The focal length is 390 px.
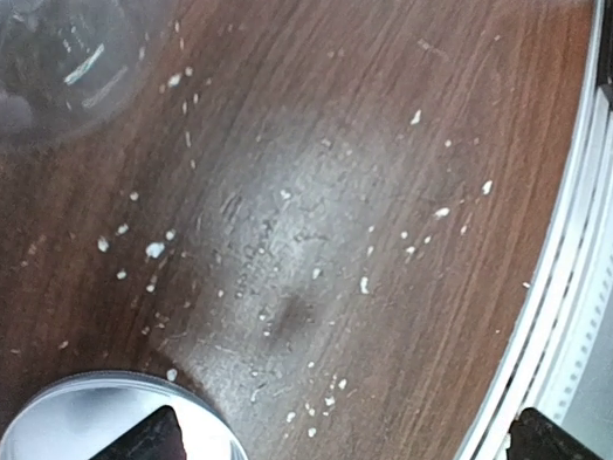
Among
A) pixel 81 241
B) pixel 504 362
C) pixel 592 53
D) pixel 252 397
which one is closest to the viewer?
pixel 81 241

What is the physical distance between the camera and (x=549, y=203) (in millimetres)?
199

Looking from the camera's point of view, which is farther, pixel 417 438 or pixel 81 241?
pixel 417 438

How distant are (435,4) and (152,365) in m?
0.18

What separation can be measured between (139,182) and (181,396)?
67 millimetres

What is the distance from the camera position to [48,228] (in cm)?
9.5

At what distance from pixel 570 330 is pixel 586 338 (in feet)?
0.13

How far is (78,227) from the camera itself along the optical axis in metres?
0.10

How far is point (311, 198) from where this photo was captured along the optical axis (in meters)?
0.13

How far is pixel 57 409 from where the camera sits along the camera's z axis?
9.8cm

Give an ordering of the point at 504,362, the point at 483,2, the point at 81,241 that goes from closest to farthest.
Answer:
the point at 81,241, the point at 483,2, the point at 504,362

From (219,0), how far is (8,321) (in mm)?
115

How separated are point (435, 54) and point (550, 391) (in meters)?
0.24

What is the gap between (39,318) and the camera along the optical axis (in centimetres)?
9.5

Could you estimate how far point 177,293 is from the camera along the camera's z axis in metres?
0.11

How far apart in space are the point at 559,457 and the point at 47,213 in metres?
0.14

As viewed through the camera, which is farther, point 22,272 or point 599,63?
point 599,63

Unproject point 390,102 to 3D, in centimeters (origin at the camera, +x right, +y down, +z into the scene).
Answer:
(3.1, -4.8, 14.1)

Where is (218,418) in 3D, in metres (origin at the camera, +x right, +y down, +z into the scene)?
(-0.031, 0.063, 0.121)

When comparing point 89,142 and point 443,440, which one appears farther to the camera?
point 443,440

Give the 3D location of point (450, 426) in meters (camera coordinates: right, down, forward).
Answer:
(0.074, 0.104, 0.180)

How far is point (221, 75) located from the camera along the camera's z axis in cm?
11.3

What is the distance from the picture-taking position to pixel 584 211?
0.22 metres
